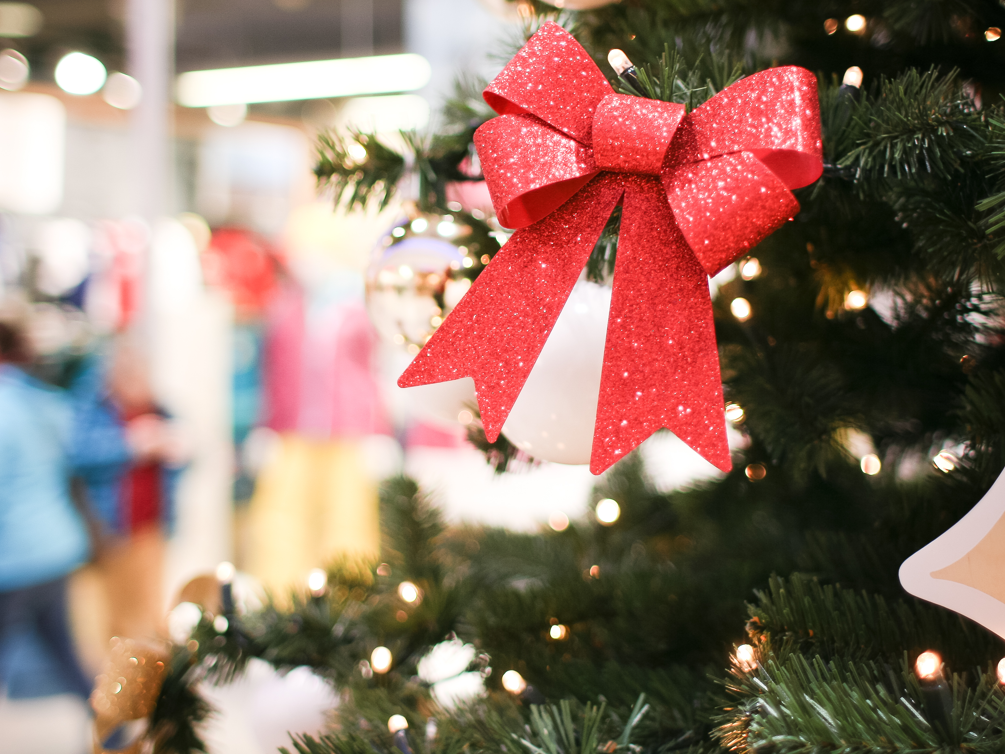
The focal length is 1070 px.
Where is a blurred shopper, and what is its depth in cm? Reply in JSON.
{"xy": [129, 485], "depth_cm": 397.6}
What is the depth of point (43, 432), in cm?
338.5
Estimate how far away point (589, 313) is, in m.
0.991
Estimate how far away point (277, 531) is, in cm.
458.0
